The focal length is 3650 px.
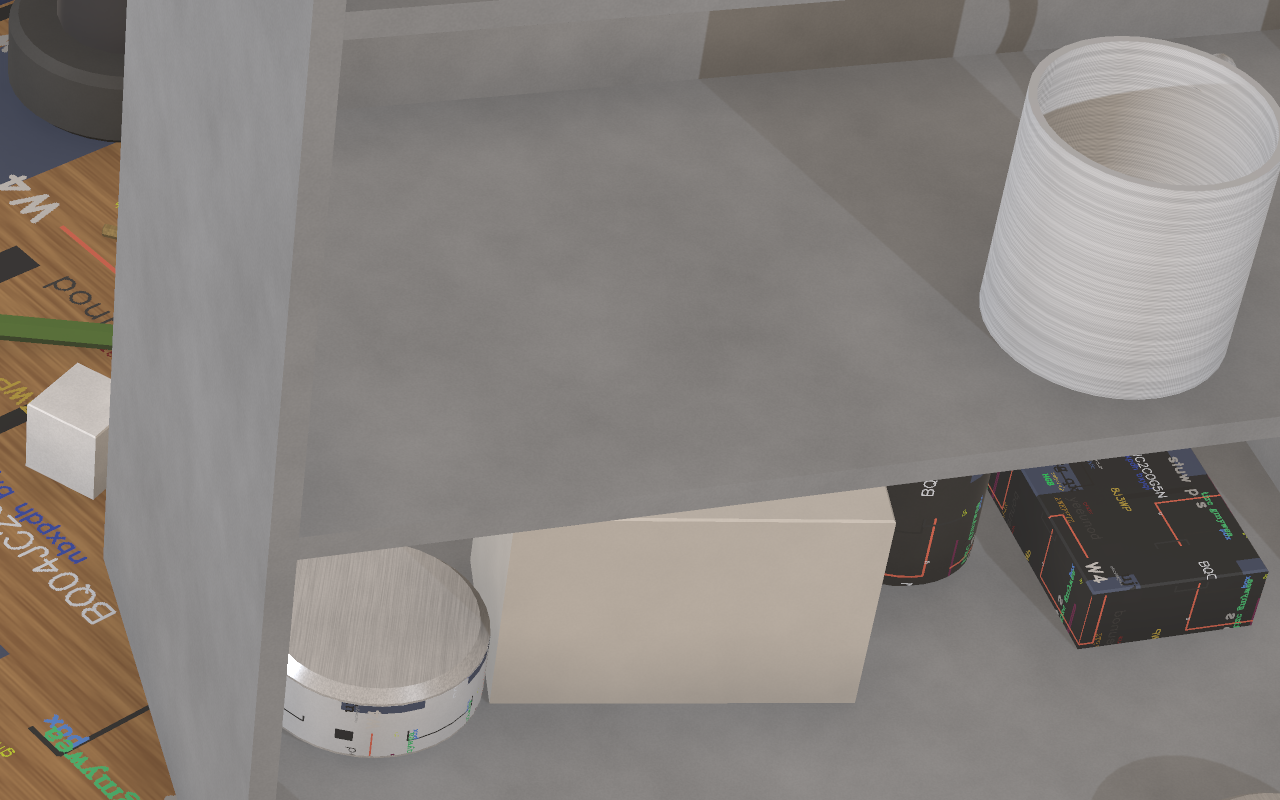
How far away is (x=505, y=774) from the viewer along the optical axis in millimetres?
1309

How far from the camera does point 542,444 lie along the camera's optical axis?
115.4 centimetres

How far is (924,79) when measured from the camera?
52.70 inches

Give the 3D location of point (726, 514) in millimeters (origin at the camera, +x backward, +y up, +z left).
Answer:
(-1292, -41, -31)

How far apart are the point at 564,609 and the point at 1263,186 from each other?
0.990 ft

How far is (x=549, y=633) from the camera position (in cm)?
131.5

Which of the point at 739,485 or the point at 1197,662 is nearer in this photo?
the point at 739,485

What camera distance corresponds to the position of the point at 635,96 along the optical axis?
4.288 ft

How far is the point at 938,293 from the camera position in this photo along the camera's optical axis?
1.240 metres

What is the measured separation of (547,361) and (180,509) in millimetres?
141

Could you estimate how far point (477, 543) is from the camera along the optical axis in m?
1.372

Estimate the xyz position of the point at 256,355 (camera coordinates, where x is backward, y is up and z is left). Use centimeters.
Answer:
(-109.2, 1.3, 11.5)

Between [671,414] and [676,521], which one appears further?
[676,521]

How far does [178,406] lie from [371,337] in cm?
7.6

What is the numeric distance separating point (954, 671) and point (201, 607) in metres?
0.315

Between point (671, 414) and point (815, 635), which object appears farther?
point (815, 635)

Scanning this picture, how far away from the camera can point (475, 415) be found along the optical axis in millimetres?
1161
